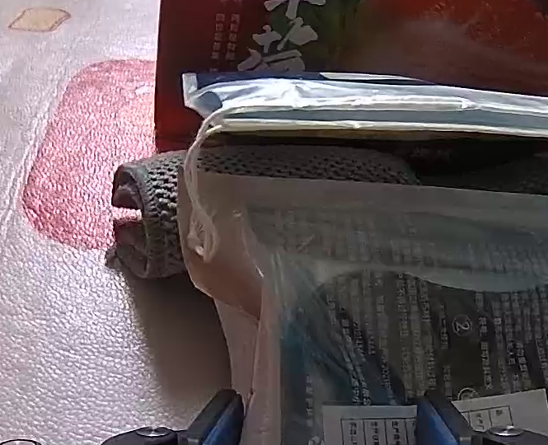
Which is at a greater distance from the camera, the spot at pixel (213, 180) or the spot at pixel (377, 37)?
a: the spot at pixel (377, 37) b: the spot at pixel (213, 180)
a: the spot at pixel (377, 37)
Is the spot at pixel (70, 432) at a shallower depth than the spot at pixel (115, 258)?
a: No b: Yes
b: Yes
Is the separation between the spot at pixel (29, 231) and the camera under 0.2 m?
a: Yes b: No
b: No
As seen in the photo, which lies farther from the camera: the spot at pixel (79, 254) or the spot at pixel (100, 394)?
a: the spot at pixel (100, 394) b: the spot at pixel (79, 254)
b: the spot at pixel (79, 254)
